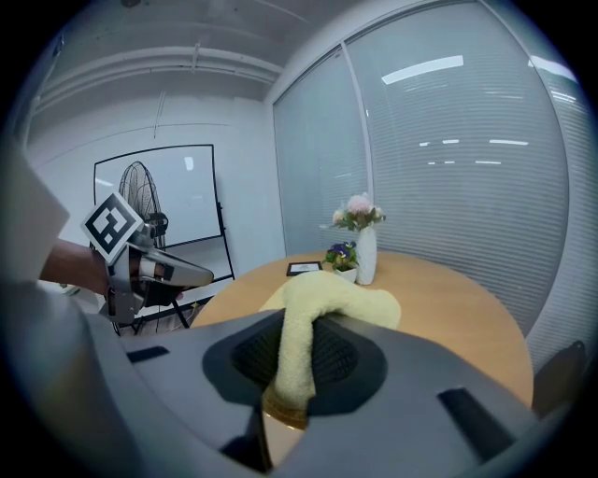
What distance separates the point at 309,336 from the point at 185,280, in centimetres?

Around 18.2cm.

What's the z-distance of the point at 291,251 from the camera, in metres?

Approximately 1.583m.

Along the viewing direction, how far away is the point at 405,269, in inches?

Roughly 20.0in from the viewpoint.

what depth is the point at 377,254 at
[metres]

The point at 377,254 sits about 0.702m away.

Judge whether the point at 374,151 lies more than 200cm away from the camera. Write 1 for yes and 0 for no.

0

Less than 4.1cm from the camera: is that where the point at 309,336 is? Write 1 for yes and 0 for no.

0

